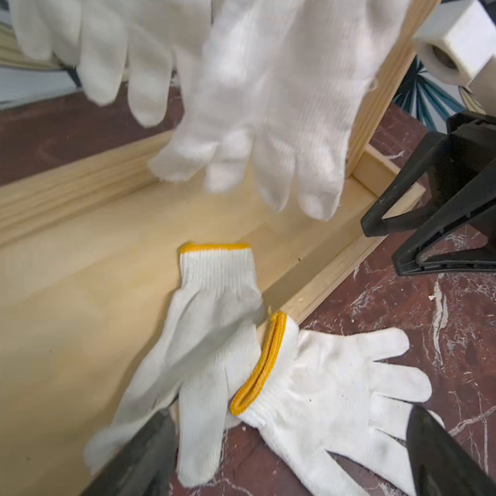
**Tool tip moves 3.6 inches along its heading. Still short of the glove @ column 319, row 396 afterwards? Yes or no?**
yes

**what's the side-to-side gap from the fingers to the glove @ column 319, row 396
A rough figure will do.**
right: 1 inch

